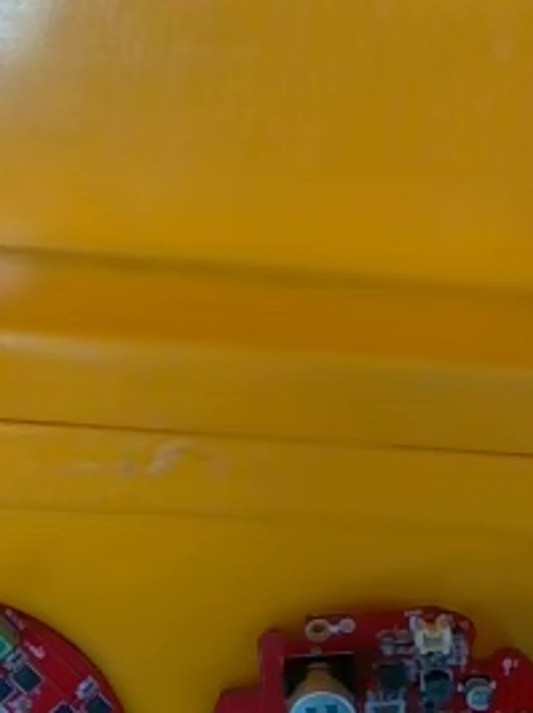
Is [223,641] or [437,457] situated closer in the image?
[437,457]

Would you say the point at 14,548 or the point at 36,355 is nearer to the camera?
the point at 36,355

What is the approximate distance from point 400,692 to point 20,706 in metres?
0.092

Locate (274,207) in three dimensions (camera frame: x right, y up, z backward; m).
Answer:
(0.001, 0.031, -0.233)

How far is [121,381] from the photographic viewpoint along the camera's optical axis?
0.172 m

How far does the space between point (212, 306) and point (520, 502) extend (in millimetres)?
68

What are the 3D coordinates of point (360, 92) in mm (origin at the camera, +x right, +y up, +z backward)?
(19, 55, -231)

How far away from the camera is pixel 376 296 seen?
0.235 meters

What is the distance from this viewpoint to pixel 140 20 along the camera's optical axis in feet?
0.727

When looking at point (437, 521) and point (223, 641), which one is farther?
point (223, 641)

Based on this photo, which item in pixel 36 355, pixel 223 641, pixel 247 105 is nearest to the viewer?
pixel 36 355

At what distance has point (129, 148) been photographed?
0.226 meters

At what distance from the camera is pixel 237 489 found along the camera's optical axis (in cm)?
17.8

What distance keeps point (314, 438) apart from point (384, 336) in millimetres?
28

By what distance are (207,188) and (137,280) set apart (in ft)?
0.083

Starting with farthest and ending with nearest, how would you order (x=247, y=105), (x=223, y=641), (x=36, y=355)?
(x=223, y=641) > (x=247, y=105) > (x=36, y=355)

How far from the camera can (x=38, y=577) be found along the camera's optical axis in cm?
24.2

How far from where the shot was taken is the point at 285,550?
0.249 m

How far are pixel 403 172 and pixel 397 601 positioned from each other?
10.1 centimetres

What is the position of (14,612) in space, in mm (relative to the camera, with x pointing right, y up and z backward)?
(-59, -60, -241)

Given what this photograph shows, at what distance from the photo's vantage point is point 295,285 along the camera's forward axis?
0.236m

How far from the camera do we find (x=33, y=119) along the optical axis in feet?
0.729

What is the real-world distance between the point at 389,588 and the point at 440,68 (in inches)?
4.68
